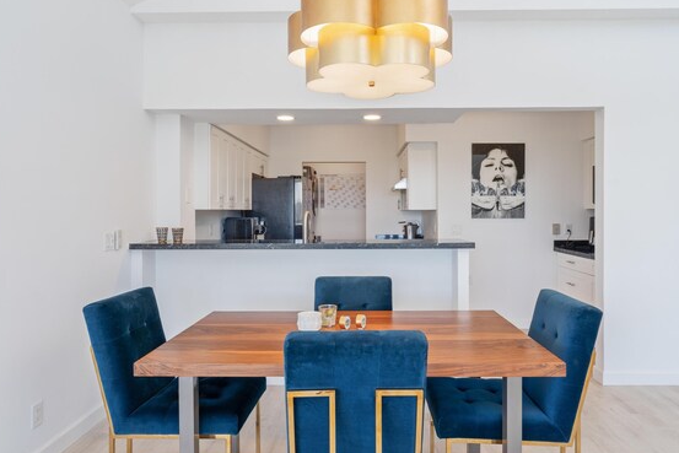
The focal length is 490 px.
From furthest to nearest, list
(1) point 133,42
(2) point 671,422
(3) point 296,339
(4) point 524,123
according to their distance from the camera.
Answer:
(4) point 524,123
(1) point 133,42
(2) point 671,422
(3) point 296,339

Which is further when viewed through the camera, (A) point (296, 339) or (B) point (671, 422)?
(B) point (671, 422)

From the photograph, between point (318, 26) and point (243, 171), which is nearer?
point (318, 26)

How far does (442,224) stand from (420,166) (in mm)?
647

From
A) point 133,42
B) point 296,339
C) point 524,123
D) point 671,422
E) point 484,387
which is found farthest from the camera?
point 524,123

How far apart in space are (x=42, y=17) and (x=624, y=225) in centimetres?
369

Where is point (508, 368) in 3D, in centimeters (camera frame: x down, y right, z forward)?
(47, 56, 160)

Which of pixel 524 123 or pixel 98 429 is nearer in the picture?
pixel 98 429

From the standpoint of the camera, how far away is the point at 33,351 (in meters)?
2.32

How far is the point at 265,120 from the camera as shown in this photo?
3819 mm

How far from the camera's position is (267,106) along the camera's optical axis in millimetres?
3388

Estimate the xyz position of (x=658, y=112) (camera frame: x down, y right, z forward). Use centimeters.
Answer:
(-79, 222, 330)

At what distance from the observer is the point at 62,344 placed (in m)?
2.53

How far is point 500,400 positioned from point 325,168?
529cm

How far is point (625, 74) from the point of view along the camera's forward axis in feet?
10.8

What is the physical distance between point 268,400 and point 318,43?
92.3 inches

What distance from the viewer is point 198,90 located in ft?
11.2

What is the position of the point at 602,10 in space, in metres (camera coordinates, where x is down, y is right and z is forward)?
(-1.42, 1.72, 3.11)

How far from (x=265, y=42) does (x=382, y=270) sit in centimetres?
178

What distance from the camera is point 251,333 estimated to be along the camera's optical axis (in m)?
2.04

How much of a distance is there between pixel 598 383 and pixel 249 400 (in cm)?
258

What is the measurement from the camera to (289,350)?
55.9 inches

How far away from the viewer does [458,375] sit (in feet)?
5.25
